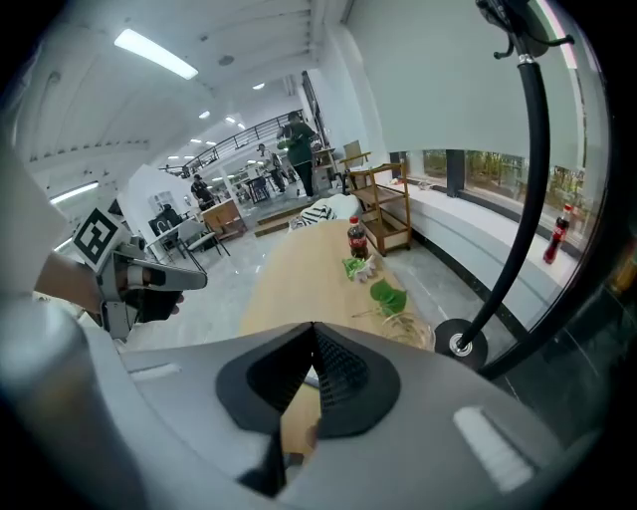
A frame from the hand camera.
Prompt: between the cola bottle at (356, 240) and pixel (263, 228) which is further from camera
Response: Pixel (263, 228).

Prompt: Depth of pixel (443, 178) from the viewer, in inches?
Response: 40.4 in.

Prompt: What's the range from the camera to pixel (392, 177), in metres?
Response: 1.575 m.

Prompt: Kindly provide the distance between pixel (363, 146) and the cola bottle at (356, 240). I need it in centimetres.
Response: 165.7 cm.

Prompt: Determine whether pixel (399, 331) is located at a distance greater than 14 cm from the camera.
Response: Yes.

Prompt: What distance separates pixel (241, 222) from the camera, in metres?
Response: 2.801 m.

